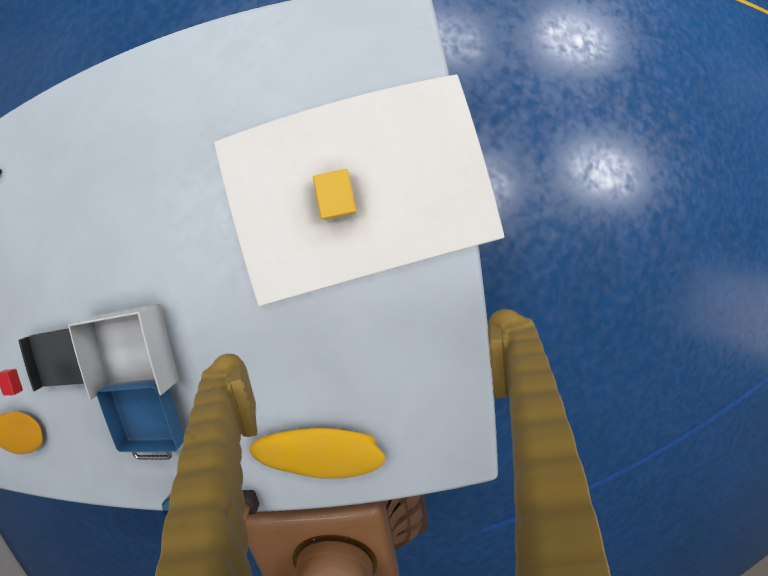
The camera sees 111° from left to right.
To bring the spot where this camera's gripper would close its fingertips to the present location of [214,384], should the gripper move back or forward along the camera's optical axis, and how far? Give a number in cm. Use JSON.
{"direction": "back", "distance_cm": 4.0}

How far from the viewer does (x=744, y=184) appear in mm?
1445

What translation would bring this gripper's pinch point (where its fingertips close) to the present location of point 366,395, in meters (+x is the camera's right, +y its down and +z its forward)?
(-0.022, 0.146, 0.463)

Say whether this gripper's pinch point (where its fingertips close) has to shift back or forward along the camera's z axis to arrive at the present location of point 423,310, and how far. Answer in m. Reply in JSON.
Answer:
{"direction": "forward", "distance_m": 0.445}

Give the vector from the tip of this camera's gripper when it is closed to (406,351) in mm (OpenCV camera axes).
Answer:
(48, 65, 454)

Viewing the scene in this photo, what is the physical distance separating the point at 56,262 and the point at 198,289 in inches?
14.13

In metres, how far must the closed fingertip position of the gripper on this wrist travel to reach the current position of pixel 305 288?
0.448

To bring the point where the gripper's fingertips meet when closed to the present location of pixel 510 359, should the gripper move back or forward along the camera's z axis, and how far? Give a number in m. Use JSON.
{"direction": "back", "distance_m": 0.057}

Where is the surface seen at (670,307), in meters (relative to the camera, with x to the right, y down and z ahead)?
(1.327, 0.090, 1.511)

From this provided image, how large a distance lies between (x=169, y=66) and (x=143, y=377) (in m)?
0.601

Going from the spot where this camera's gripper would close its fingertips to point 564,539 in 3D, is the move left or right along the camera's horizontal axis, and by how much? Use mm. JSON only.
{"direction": "right", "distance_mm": 45}

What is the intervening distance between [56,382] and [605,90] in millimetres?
2090

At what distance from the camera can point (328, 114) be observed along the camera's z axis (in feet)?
2.028

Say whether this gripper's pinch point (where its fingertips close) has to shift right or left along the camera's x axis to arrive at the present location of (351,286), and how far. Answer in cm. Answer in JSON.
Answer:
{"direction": "left", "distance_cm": 4.5}

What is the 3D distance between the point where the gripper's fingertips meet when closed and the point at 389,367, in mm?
467

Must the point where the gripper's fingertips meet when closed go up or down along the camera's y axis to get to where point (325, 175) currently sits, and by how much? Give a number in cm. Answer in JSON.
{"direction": "up", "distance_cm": 21.8}

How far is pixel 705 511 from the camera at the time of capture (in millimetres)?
1740

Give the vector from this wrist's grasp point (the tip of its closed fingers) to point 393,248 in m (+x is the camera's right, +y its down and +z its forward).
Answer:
(0.025, -0.111, 0.425)

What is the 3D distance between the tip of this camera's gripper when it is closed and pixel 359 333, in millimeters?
449

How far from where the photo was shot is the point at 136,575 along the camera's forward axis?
162.7 centimetres
